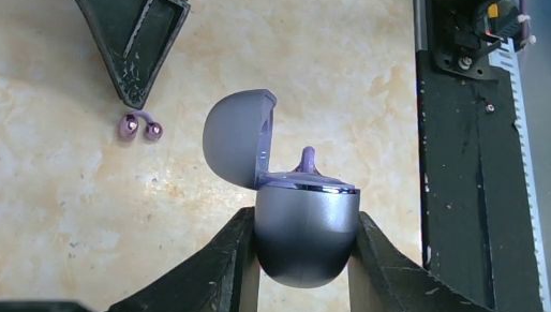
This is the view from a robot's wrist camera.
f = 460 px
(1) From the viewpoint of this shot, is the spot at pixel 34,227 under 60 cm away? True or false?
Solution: True.
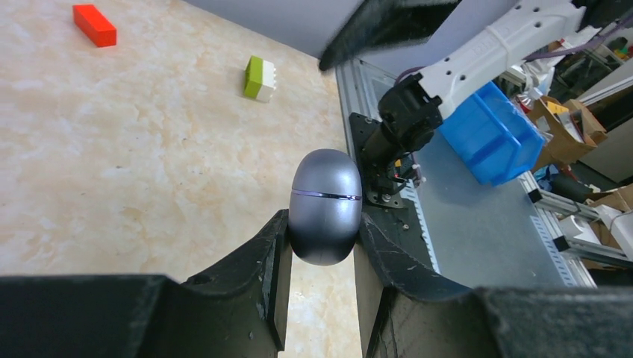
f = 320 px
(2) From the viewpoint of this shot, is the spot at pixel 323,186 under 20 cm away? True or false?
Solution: True.
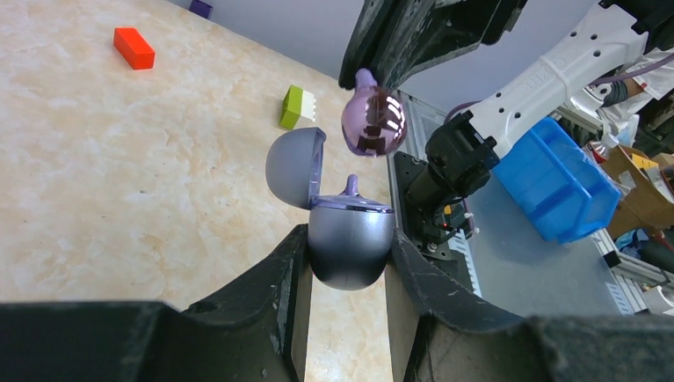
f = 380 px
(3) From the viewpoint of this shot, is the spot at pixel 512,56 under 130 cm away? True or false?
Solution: True.
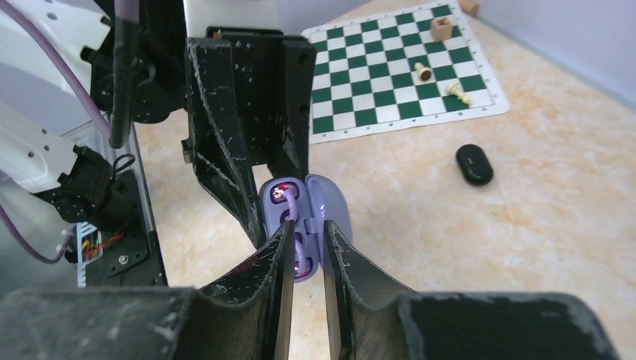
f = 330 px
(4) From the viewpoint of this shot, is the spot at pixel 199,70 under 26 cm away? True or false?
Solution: True.
